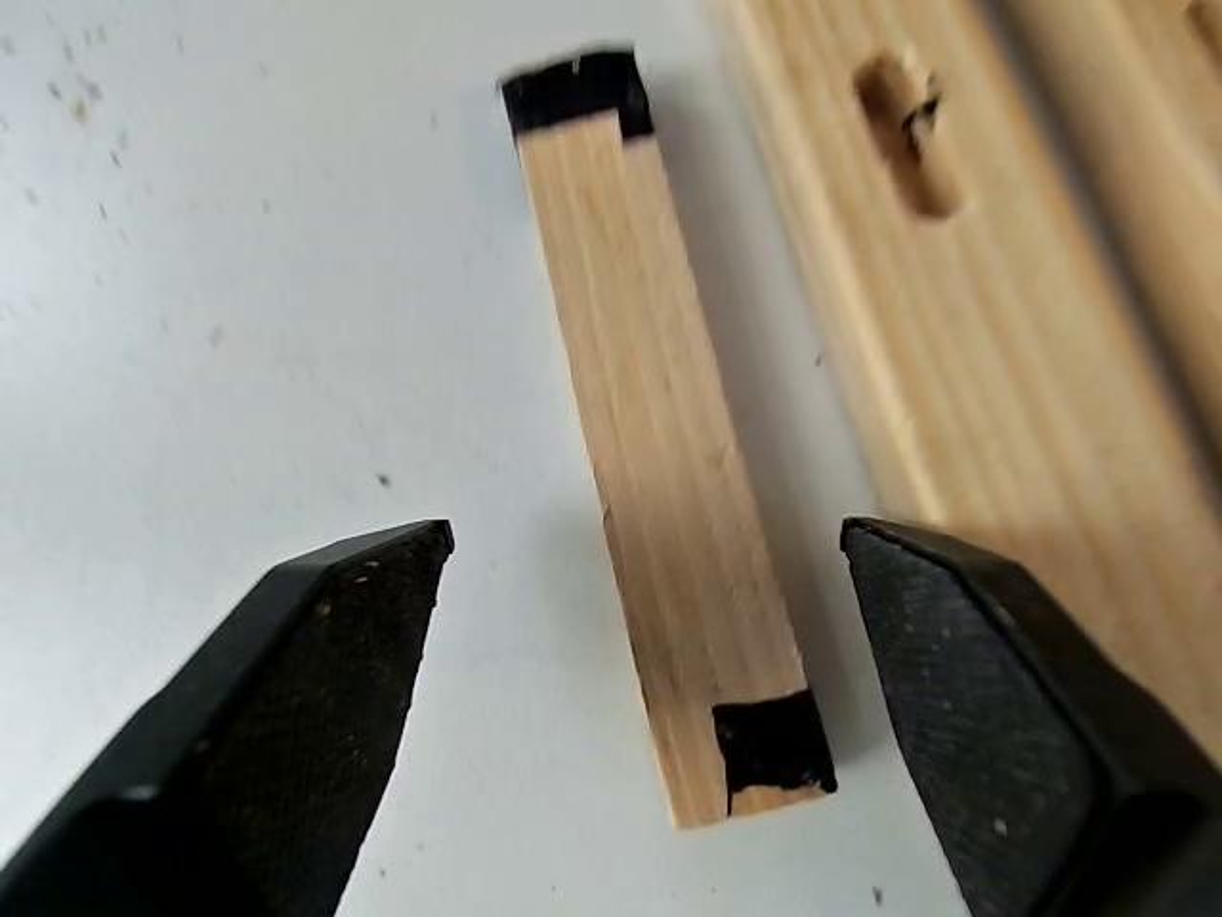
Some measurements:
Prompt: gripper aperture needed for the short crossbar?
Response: about 2.6 cm

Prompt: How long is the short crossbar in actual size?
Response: about 14.0 cm

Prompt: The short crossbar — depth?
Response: about 10.7 cm

